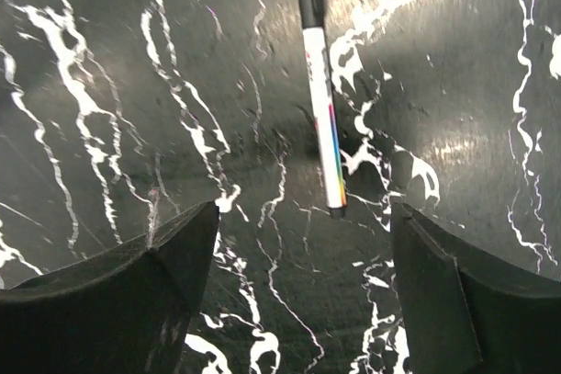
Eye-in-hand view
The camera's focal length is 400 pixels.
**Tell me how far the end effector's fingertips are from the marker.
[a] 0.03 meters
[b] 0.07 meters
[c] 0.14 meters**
b

